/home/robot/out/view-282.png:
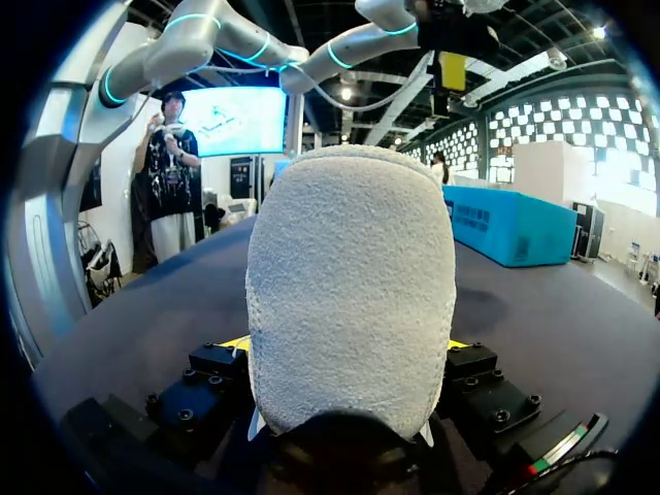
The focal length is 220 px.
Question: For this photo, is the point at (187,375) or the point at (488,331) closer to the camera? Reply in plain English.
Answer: Of the two, the point at (187,375) and the point at (488,331), the one nearest the camera is the point at (187,375).

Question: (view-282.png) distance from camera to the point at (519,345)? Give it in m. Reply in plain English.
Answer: The camera's distance to the point at (519,345) comes out to 0.135 meters.

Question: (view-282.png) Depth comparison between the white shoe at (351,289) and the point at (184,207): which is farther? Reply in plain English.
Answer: Seen from the camera, of the white shoe at (351,289) and the point at (184,207) the further one is the point at (184,207).

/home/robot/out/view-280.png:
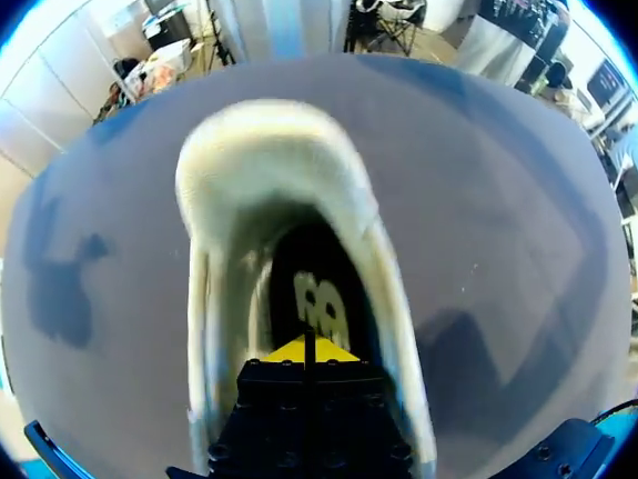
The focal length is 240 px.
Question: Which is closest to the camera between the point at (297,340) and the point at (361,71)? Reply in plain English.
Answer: Comparing how far the point at (297,340) and the point at (361,71) are from the camera, the nearer is the point at (297,340).

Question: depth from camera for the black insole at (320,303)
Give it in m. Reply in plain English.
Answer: The estimated depth of the black insole at (320,303) from the camera is 0.112 meters.

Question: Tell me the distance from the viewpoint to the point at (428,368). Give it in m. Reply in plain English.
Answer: Looking through the camera, the point at (428,368) is about 0.134 meters away.

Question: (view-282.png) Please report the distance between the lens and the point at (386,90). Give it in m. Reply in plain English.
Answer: Seen from the camera, the point at (386,90) lies at a depth of 4.971 meters.

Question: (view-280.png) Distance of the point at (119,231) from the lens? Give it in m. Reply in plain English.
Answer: Looking through the camera, the point at (119,231) is about 0.166 meters away.

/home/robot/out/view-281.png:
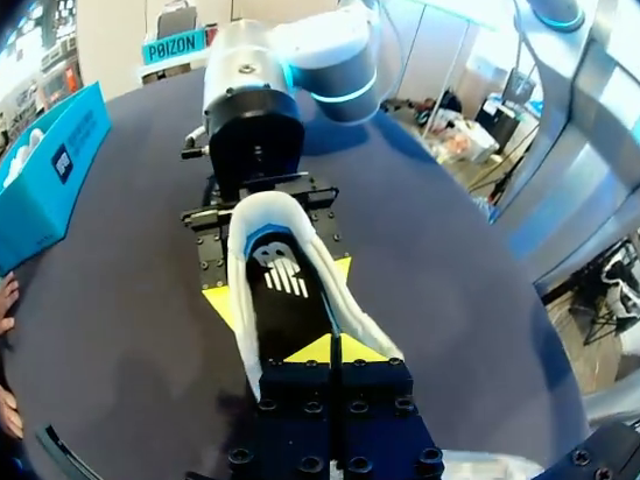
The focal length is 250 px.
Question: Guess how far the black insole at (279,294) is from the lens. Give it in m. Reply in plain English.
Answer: Seen from the camera, the black insole at (279,294) lies at a depth of 0.180 meters.

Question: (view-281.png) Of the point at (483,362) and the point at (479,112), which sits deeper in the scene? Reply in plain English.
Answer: Of the point at (483,362) and the point at (479,112), the one sitting further away is the point at (479,112).

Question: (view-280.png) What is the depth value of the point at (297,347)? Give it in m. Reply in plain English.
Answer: The z-distance from the camera to the point at (297,347) is 0.093 meters.

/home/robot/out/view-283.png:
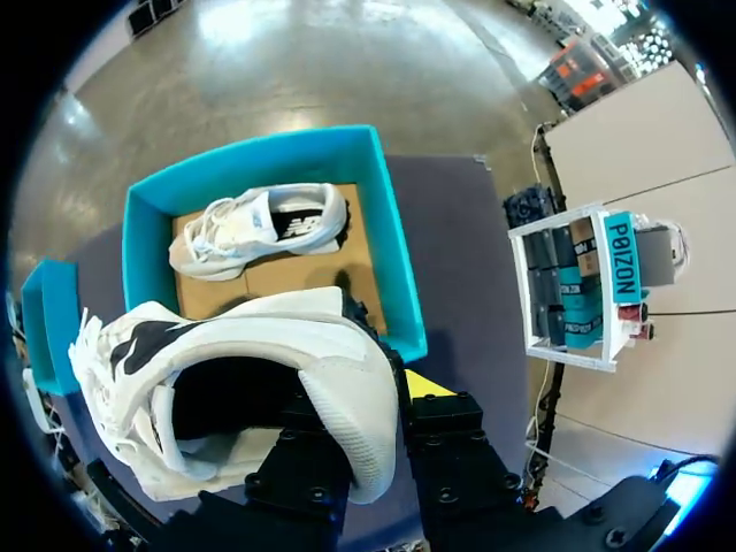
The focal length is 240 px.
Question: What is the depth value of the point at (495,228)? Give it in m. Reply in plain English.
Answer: From the lens, the point at (495,228) is about 0.479 meters away.

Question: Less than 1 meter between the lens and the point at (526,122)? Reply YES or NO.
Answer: NO

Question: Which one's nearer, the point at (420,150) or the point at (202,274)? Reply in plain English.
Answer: Measured from the camera, the closer of the point at (420,150) and the point at (202,274) is the point at (202,274).

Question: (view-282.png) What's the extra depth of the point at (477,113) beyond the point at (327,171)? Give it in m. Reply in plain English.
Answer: Seen from the camera, the point at (477,113) lies further off than the point at (327,171) by about 4.619 meters.

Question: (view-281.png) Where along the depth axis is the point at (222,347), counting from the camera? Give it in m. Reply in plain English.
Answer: The camera is separated from the point at (222,347) by 0.192 meters.

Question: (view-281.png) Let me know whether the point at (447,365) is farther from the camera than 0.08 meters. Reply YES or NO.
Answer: YES

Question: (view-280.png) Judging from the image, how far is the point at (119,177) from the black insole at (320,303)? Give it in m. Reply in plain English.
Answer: The Euclidean distance from the point at (119,177) to the black insole at (320,303) measures 0.257 meters.

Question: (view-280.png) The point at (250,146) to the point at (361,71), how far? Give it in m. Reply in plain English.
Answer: Measured in 3D, the distance from the point at (250,146) to the point at (361,71) is 0.253 meters.

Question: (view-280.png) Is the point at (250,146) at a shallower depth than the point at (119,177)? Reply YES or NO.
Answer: YES

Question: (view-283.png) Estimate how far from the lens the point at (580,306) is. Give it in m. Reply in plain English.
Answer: Measured from the camera, the point at (580,306) is 0.961 meters away.

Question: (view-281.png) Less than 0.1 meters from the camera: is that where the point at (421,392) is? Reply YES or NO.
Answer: NO

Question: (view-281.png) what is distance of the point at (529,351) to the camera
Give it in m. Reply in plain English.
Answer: The camera depth at the point at (529,351) is 0.199 meters.

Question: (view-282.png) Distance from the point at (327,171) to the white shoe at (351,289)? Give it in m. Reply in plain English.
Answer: The actual distance between the white shoe at (351,289) and the point at (327,171) is close to 0.036 meters.

